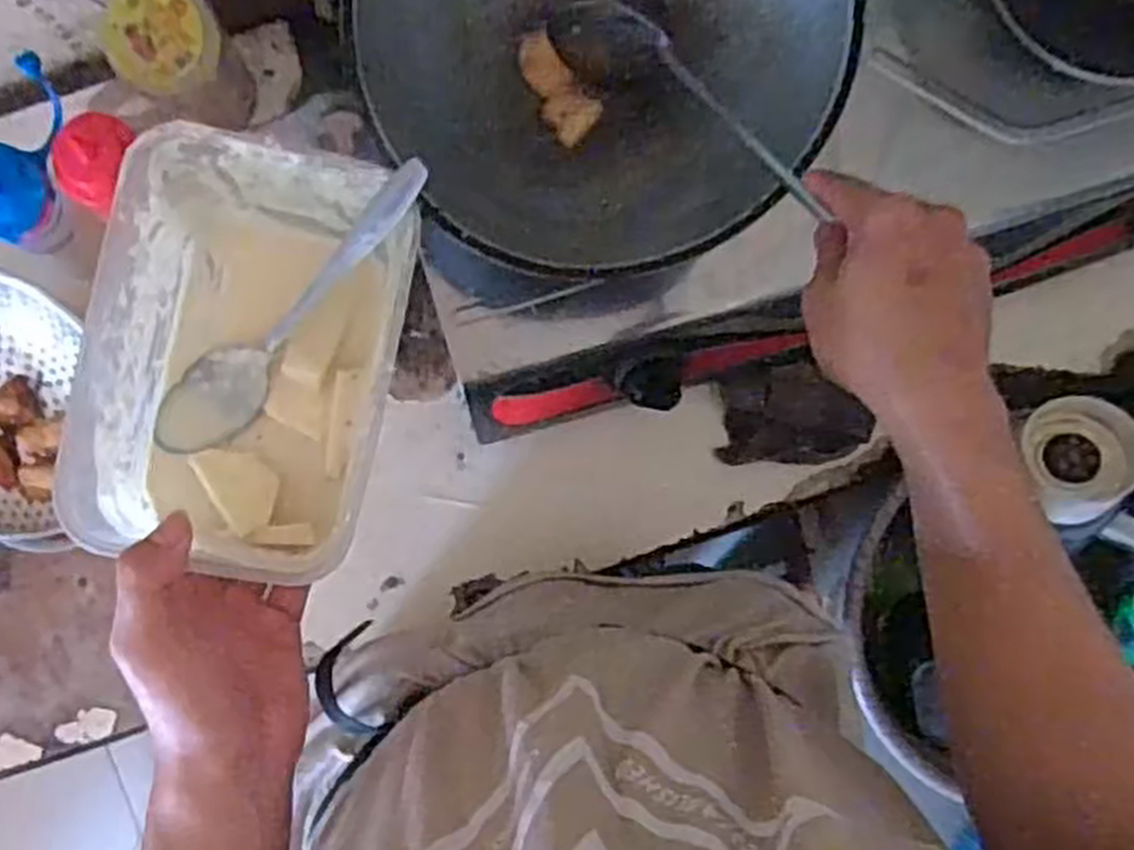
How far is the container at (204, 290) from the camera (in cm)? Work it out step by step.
Edge pixels: (286, 149), (198, 572)
Physical size ≈ 18.6 cm
Size in the image = sqrt((286 - 198)^2 + (572 - 149)^2) = 432 px
Focal length ≈ 960 px
Distance from the camera = focal length * physical size / size in the image = 960 * 18.6 / 432 = 41.3 cm
